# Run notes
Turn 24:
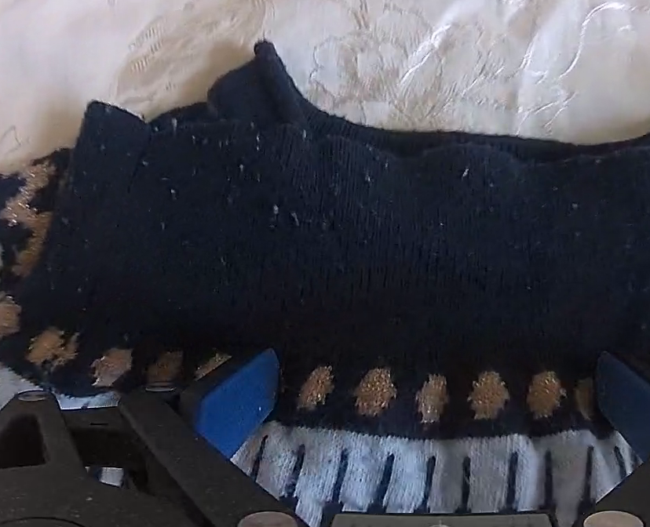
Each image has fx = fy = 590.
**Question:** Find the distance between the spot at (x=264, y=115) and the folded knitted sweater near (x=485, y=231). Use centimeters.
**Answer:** 7.3cm

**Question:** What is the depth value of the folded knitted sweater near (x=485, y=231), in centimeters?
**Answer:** 15.5cm

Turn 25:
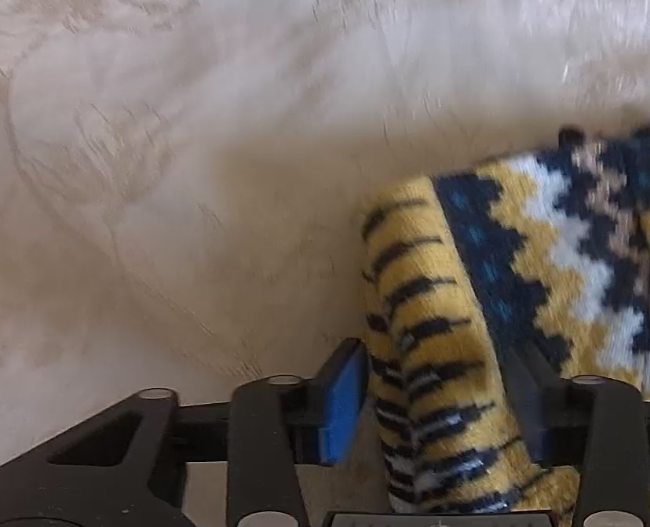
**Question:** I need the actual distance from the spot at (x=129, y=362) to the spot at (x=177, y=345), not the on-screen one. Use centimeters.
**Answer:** 1.7cm

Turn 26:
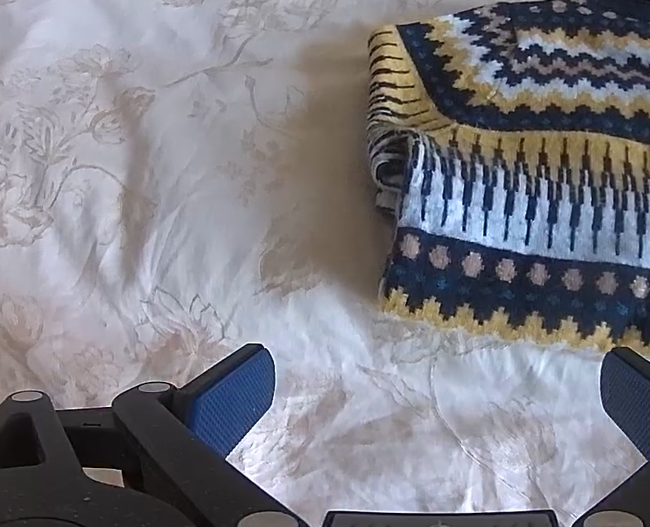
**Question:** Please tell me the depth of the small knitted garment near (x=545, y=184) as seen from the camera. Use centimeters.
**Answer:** 28.6cm

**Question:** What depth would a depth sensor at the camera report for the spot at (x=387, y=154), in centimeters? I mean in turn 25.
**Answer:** 21.5cm

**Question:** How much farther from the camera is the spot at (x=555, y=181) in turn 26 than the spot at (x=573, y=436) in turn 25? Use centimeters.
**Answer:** 19.5cm

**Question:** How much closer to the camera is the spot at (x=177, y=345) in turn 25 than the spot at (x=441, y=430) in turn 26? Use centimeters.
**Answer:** 12.2cm

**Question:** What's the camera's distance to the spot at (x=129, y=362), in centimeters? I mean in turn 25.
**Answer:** 17.3cm

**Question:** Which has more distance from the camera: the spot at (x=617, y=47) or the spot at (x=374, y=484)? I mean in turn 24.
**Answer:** the spot at (x=617, y=47)

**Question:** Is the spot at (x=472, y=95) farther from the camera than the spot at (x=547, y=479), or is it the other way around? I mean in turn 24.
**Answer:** the spot at (x=472, y=95)

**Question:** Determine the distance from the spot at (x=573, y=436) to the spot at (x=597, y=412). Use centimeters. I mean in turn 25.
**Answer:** 1.1cm

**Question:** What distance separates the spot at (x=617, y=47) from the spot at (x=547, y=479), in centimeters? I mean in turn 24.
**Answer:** 15.0cm

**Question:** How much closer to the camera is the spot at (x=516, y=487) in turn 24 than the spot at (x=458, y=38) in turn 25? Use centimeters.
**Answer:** 11.0cm

